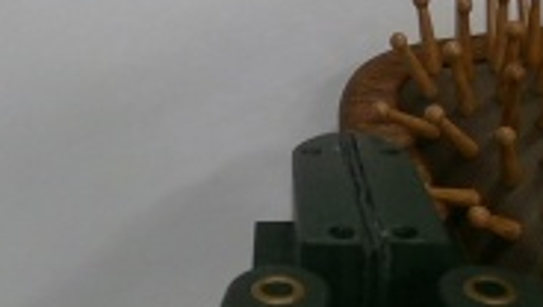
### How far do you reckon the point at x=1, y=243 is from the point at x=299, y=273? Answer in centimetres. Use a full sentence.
The actual distance between the point at x=1, y=243 and the point at x=299, y=273 is close to 6.8 centimetres.

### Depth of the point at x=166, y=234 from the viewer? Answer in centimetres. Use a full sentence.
The point at x=166, y=234 lies at roughly 12.2 centimetres from the camera.

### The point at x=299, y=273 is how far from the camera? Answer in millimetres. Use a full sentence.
Looking through the camera, the point at x=299, y=273 is about 76 millimetres away.

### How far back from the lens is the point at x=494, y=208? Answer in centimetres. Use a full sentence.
The estimated depth of the point at x=494, y=208 from the camera is 10.6 centimetres.

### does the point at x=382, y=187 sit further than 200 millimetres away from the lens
No.

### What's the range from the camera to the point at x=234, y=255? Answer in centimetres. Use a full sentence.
The depth of the point at x=234, y=255 is 12.1 centimetres.

